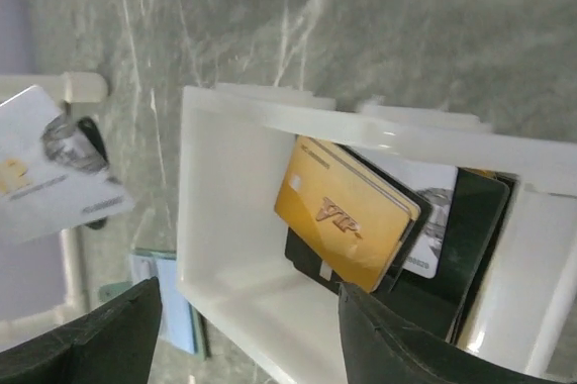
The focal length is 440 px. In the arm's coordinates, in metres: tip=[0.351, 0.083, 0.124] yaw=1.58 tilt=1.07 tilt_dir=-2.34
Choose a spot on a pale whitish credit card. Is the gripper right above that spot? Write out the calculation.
Pale whitish credit card: at (22, 156)
Going straight down, the gripper lands at: (419, 248)
Offset right in the picture ≈ -0.077 m
Offset up in the picture ≈ 0.045 m
Picture right, in the arm's axes = (cos(yaw), sin(yaw)) = (cos(1.58), sin(1.58)) = (-0.009, 1.000)
Picture up, in the arm's axes = (-sin(yaw), cos(yaw)) = (-1.000, -0.009)
Move = offset right × picture right + offset up × picture up = -0.077 × (-0.009, 1.000) + 0.045 × (-1.000, -0.009) = (-0.044, -0.077) m
Goal = tip + move = (0.351, 0.083) + (-0.044, -0.077) = (0.307, 0.006) m
Distance to move = √((-0.044)² + (-0.077)²) = 0.089 m
Lined up (within 0.02 m)? 0.089 ≥ 0.02, so no
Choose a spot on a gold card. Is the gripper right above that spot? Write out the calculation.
Gold card: at (341, 206)
Going straight down, the gripper lands at: (419, 248)
Offset right in the picture ≈ -0.048 m
Offset up in the picture ≈ 0.014 m
Picture right, in the arm's axes = (cos(yaw), sin(yaw)) = (cos(1.58), sin(1.58)) = (-0.009, 1.000)
Picture up, in the arm's axes = (-sin(yaw), cos(yaw)) = (-1.000, -0.009)
Move = offset right × picture right + offset up × picture up = -0.048 × (-0.009, 1.000) + 0.014 × (-1.000, -0.009) = (-0.014, -0.048) m
Goal = tip + move = (0.351, 0.083) + (-0.014, -0.048) = (0.337, 0.035) m
Distance to move = √((-0.014)² + (-0.048)²) = 0.050 m
Lined up (within 0.02 m)? 0.050 ≥ 0.02, so no
